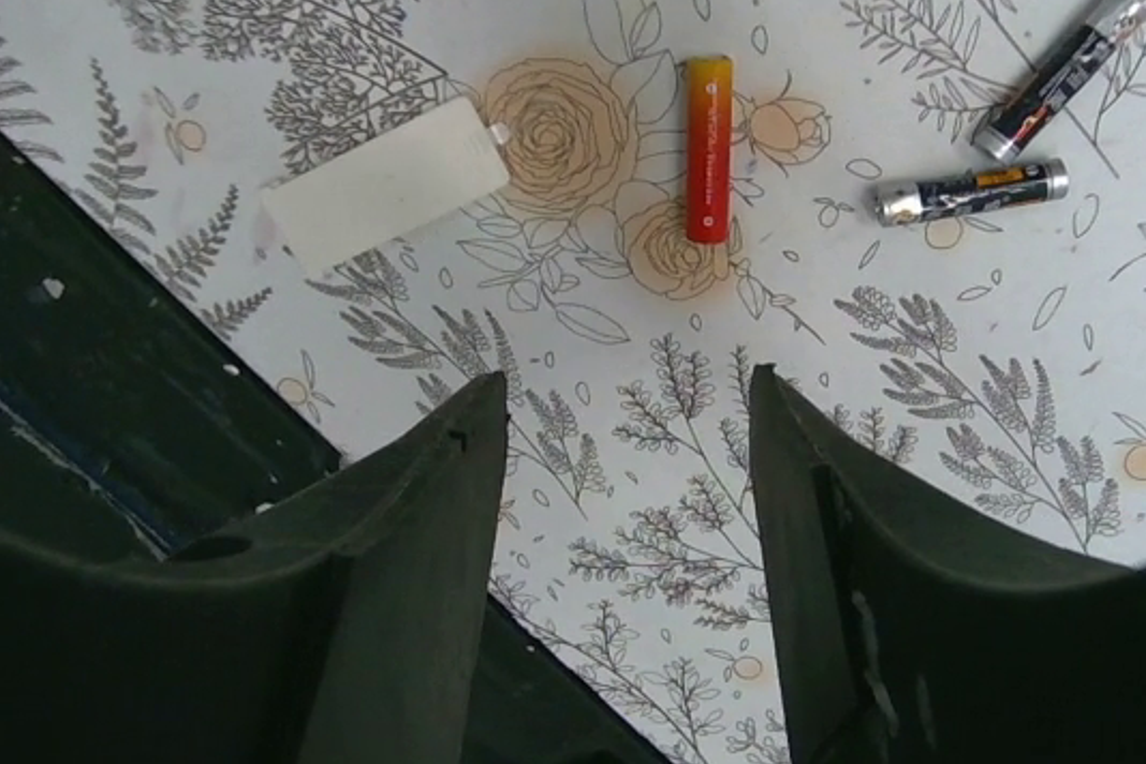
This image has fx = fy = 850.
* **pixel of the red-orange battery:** (707, 149)
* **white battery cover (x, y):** (389, 183)
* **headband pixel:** no headband in view
